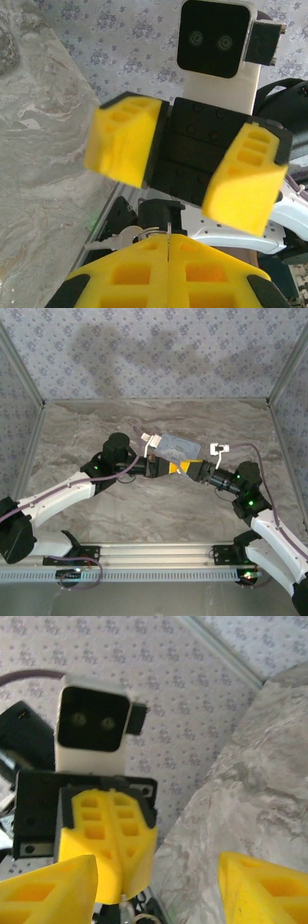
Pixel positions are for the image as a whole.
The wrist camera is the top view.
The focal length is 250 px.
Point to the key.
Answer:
(167, 233)

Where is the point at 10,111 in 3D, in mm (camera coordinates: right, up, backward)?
(-219, 64, -390)

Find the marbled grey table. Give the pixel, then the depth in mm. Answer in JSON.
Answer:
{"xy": [14, 166], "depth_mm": 364}

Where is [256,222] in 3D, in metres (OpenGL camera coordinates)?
(0.042, -0.028, -0.101)

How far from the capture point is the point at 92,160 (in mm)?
111

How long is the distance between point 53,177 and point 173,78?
0.370 meters

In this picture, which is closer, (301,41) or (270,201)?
(270,201)

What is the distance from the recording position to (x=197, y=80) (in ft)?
0.549

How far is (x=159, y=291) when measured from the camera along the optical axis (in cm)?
5.7

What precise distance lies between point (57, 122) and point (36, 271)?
25.3 cm

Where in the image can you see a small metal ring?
(140, 234)

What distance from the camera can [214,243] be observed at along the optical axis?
0.416 m

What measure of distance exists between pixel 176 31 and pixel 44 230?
484 millimetres

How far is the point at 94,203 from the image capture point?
478 mm

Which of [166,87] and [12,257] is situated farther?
[166,87]

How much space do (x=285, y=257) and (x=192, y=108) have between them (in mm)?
391

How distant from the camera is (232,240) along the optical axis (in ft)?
1.354

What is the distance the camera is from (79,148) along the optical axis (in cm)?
49.6

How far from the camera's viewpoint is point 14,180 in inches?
14.01
